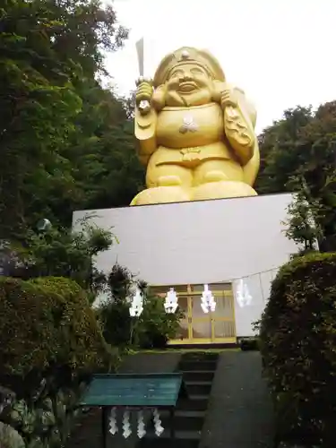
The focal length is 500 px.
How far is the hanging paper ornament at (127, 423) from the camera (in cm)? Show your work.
Edge pixels: (126, 408), (127, 438)
Actual size ≈ 29.9 cm
Size in the image = √((127 - 126)² + (438 - 408)²) = 30 px
Distance from the camera = focal length · actual size / size in the image = 500 · 29.9 / 30 = 498.3 cm
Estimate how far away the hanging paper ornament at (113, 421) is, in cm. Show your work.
Edge pixels: (111, 407), (113, 435)
Actual size ≈ 28.5 cm
Size in the image = √((113 - 111)² + (435 - 407)²) = 28 px
Distance from the camera = focal length · actual size / size in the image = 500 · 28.5 / 28 = 508.9 cm
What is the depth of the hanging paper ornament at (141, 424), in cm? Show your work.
Edge pixels: (141, 410), (141, 438)
Actual size ≈ 29.1 cm
Size in the image = 438 - 410 = 28 px
Distance from the camera = focal length · actual size / size in the image = 500 · 29.1 / 28 = 519.6 cm
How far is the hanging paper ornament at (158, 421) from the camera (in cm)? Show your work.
Edge pixels: (155, 408), (159, 436)
Actual size ≈ 29.5 cm
Size in the image = √((159 - 155)² + (436 - 408)²) = 28 px
Distance from the camera = focal length · actual size / size in the image = 500 · 29.5 / 28 = 526.8 cm
